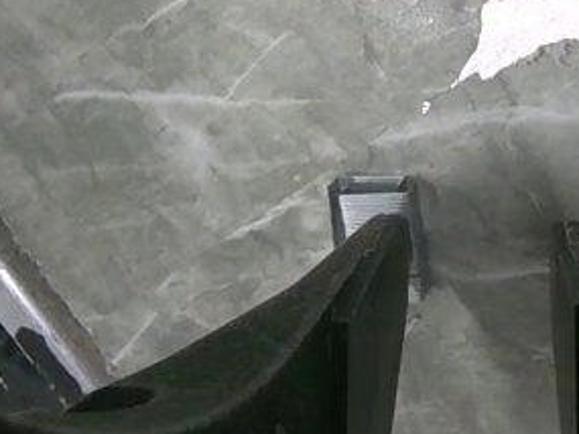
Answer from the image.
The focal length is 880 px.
**Tell me the distance from the viewpoint to the spot at (187, 193). [centimetres] Answer in JSON.**
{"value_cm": 17.9}

**Please report the distance between the lens and the spot at (61, 258). [centimetres] Answer in JSON.**
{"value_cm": 19.9}

**How distant is the spot at (326, 102) from the spot at (72, 90), in centimetres? Answer in JSON.**
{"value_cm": 5.3}

